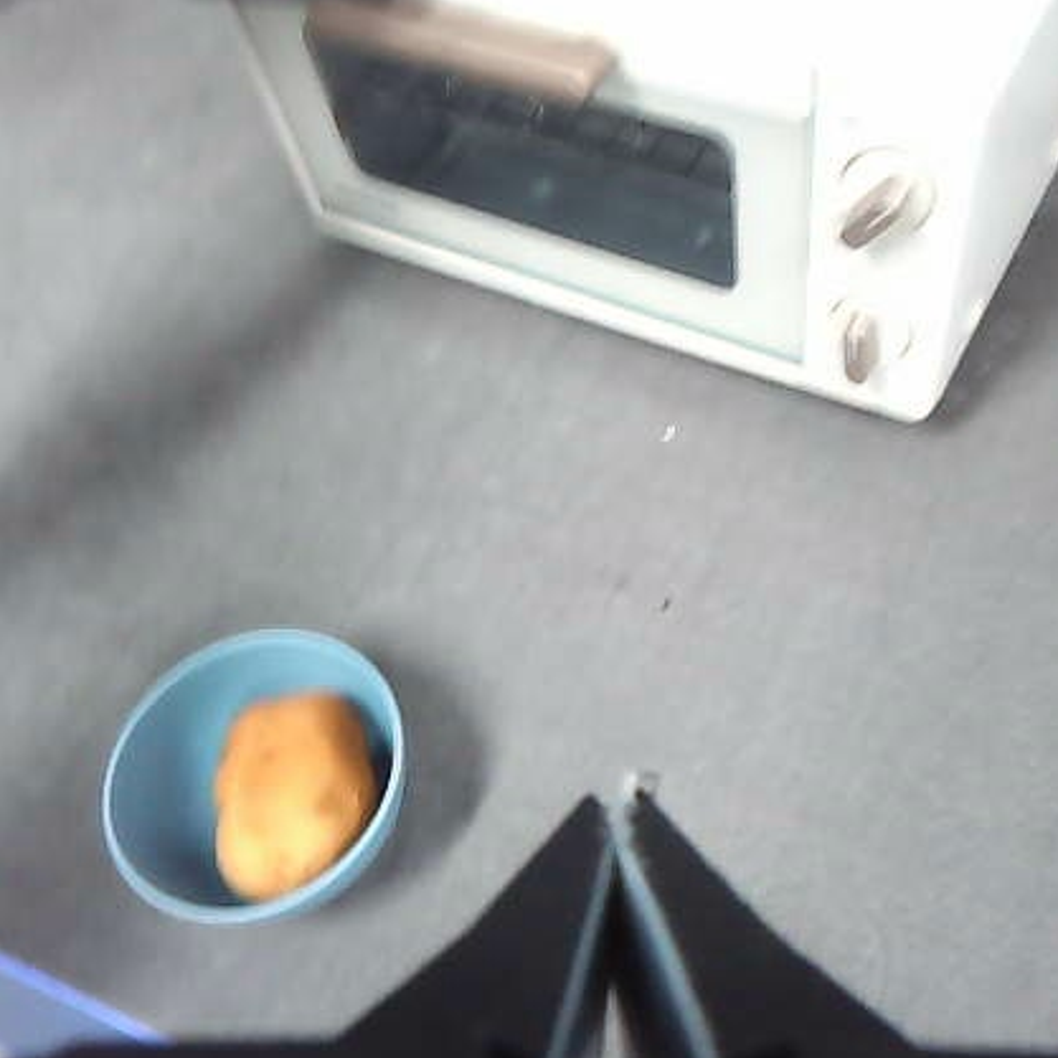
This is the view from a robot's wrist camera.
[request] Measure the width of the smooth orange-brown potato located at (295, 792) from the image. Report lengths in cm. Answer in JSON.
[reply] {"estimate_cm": 6.2}
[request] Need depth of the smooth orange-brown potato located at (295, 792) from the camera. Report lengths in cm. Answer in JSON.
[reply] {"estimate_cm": 45.2}
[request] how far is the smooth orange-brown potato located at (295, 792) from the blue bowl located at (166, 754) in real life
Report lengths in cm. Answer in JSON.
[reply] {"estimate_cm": 7.3}
